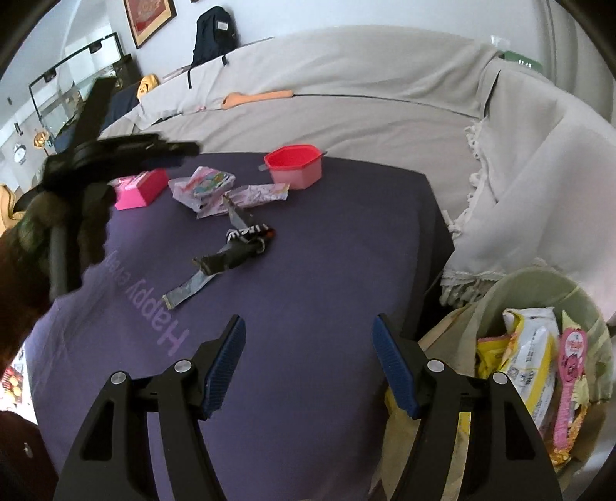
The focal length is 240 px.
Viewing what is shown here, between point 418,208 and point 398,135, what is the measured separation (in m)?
0.271

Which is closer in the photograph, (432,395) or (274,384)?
(432,395)

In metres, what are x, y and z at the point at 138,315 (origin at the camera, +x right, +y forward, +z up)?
(-0.158, 0.177, -0.052)

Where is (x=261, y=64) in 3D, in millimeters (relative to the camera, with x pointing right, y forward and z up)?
(-197, 733, 816)

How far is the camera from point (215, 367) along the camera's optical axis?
74 millimetres

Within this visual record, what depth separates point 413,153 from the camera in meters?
0.357

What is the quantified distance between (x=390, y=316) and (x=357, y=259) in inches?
2.16

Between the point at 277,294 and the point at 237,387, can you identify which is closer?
the point at 237,387

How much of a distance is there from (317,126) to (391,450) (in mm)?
560

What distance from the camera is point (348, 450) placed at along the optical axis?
0.104 meters

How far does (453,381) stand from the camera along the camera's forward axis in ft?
0.202

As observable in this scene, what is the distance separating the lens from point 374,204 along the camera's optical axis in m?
0.230

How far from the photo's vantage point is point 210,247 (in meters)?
0.221

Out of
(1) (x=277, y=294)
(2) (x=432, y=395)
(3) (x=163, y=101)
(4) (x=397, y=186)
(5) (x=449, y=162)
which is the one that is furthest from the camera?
(3) (x=163, y=101)

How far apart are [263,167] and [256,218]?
0.379ft

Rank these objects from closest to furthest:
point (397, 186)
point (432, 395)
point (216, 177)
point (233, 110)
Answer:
point (432, 395) < point (397, 186) < point (216, 177) < point (233, 110)

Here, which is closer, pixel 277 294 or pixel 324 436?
pixel 324 436

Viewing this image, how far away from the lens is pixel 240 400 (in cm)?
12.5

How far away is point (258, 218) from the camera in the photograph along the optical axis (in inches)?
9.45

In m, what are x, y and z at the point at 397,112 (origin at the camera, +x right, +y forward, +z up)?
(0.222, 0.485, 0.368)

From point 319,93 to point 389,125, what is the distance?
453 mm

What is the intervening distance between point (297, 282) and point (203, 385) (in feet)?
0.395

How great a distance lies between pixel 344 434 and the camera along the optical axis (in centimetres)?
10.7
